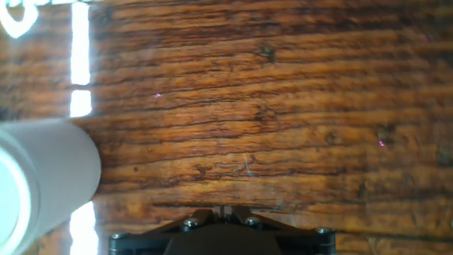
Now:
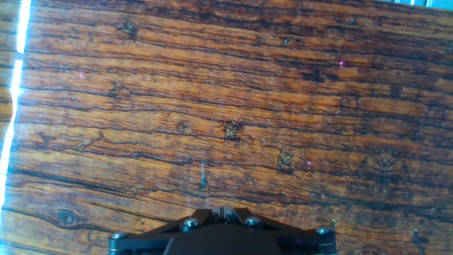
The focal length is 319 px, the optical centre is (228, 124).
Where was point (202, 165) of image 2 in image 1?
[357, 172]
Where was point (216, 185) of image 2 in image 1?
[375, 190]
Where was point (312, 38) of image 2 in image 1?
out of view
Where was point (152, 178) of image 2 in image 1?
[309, 191]
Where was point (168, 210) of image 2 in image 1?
[330, 220]
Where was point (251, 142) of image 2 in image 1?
[406, 142]
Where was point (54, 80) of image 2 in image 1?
[202, 114]
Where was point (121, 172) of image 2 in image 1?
[277, 190]
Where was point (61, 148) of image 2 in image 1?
[217, 176]
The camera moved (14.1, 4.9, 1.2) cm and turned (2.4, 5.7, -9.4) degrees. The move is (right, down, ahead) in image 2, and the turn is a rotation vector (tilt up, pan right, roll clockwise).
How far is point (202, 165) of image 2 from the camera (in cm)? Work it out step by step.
Same point in image 1: (357, 172)
Lens distortion: small
Corrected for the turn = (357, 172) rotated by (-2.4, -5.7, 9.4) degrees = (312, 201)
Parallax in x = 312 - 202 = 110 px
Pixels from centre = 312 - 228 = 84 px
Depth = (focal length × move right - pixels from centre × move ahead) / parallax = (319 × 14.1 - 84 × 1.2) / 110 = (4497.9 - 100.8) / 110 = 4397.1 / 110 = 40.0 cm
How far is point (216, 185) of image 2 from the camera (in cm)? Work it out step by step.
Same point in image 1: (375, 190)
Lens distortion: small
Corrected for the turn = (375, 190) rotated by (-2.4, -5.7, 9.4) degrees = (326, 221)
Parallax in x = 326 - 216 = 110 px
Pixels from centre = 326 - 228 = 98 px
Depth = (focal length × move right - pixels from centre × move ahead) / parallax = (319 × 14.1 - 98 × 1.2) / 110 = (4497.9 - 117.6) / 110 = 4380.3 / 110 = 39.8 cm
